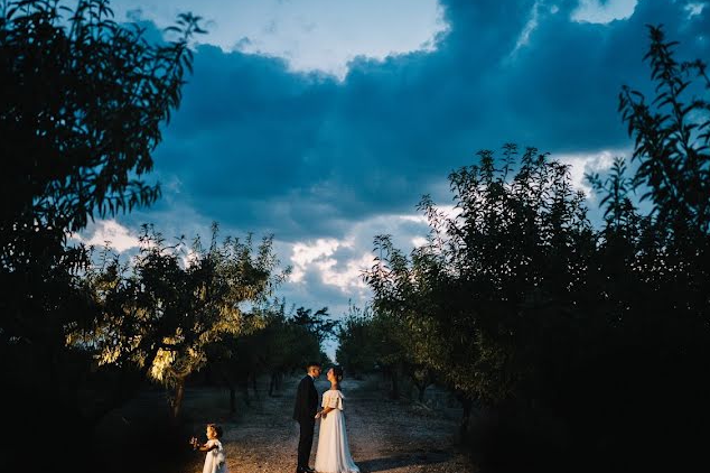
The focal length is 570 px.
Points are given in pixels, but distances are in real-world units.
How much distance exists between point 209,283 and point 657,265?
16424 millimetres

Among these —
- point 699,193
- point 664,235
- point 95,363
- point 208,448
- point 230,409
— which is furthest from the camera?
point 230,409

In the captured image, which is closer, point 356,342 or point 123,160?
point 123,160

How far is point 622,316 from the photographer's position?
788 centimetres

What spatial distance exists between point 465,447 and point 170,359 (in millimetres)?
11306

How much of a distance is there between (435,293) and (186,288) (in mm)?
8787

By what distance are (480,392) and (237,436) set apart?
13193 millimetres

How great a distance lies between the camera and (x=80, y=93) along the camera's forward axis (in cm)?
915

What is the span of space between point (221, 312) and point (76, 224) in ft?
48.4

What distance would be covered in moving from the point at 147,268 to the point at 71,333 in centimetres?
317

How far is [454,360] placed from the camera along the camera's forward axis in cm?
1779

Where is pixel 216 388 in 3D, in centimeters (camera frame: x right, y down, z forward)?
(-1428, 1552, 5931)

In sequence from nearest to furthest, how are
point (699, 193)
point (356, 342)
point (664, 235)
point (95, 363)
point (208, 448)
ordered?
point (699, 193), point (664, 235), point (208, 448), point (95, 363), point (356, 342)

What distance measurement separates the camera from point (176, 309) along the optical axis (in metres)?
19.6

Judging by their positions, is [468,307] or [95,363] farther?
[95,363]

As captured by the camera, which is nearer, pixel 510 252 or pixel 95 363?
pixel 510 252

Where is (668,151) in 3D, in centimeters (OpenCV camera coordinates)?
(397, -109, 748)

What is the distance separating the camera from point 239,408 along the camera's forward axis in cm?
4127

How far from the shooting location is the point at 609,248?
950 cm

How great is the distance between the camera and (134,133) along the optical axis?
9711 mm

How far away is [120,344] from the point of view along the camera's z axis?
19388mm

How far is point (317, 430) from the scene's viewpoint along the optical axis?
29443mm

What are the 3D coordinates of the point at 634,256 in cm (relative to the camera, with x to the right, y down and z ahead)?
(463, 31, 989)
